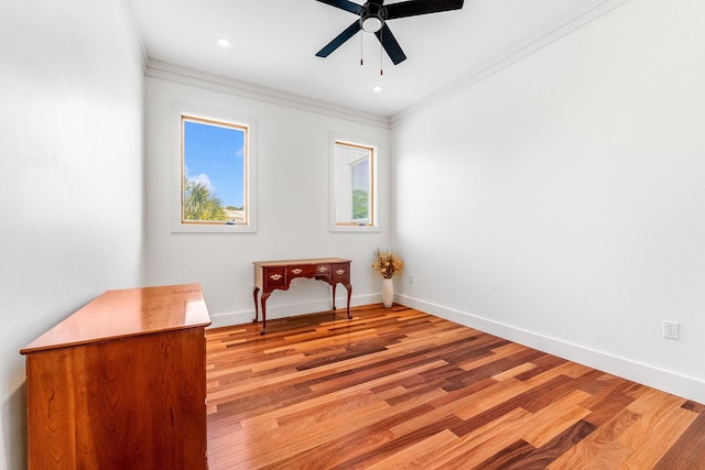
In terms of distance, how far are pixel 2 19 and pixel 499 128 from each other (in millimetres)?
3338

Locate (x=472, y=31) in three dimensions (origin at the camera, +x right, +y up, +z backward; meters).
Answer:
(1.04, 1.78, -2.56)

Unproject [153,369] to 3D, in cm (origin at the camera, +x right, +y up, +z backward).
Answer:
(-64, -43, -95)

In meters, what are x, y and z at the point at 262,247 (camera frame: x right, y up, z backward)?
(-1.10, -0.15, -3.58)

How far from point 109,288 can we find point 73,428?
46.7 inches

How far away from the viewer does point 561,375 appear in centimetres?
218

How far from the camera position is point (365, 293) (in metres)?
4.31

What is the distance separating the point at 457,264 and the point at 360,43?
2547 millimetres

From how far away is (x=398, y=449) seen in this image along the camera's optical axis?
144cm

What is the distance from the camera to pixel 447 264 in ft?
11.8

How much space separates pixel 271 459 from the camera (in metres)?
1.38

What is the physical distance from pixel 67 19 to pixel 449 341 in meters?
3.33

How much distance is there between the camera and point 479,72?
3.15 meters

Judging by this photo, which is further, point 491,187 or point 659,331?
point 491,187

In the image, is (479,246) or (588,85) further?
(479,246)

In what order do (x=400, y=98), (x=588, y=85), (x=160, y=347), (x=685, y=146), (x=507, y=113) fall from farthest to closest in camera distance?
(x=400, y=98)
(x=507, y=113)
(x=588, y=85)
(x=685, y=146)
(x=160, y=347)

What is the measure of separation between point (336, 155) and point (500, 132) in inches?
83.3

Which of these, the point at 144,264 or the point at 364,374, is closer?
the point at 364,374

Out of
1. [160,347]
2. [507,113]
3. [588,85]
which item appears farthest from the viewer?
[507,113]

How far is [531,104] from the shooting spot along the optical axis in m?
2.72

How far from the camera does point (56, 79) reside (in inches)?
44.5

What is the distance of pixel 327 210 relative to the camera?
3.99 m

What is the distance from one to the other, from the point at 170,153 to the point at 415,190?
9.80 ft
